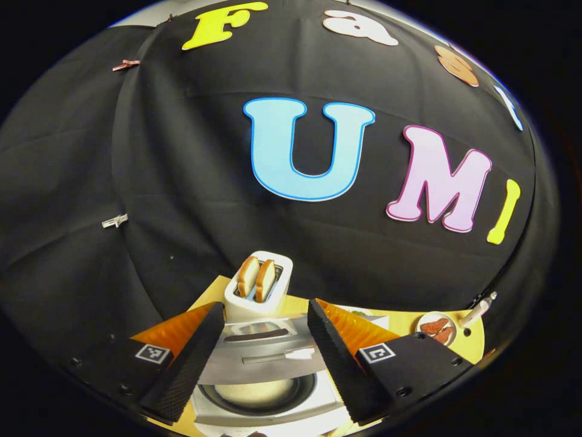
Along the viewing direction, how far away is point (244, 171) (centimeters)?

51.1 cm

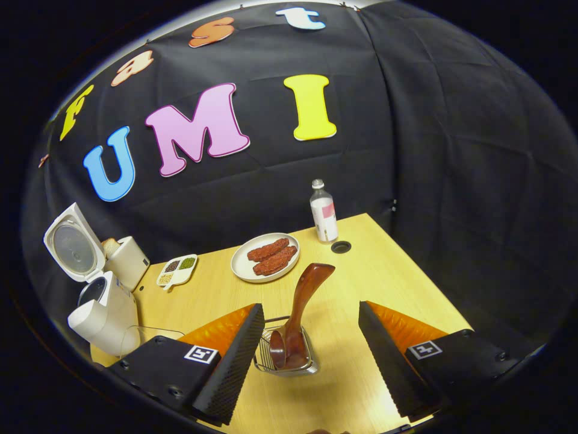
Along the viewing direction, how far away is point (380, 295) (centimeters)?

30.0 cm

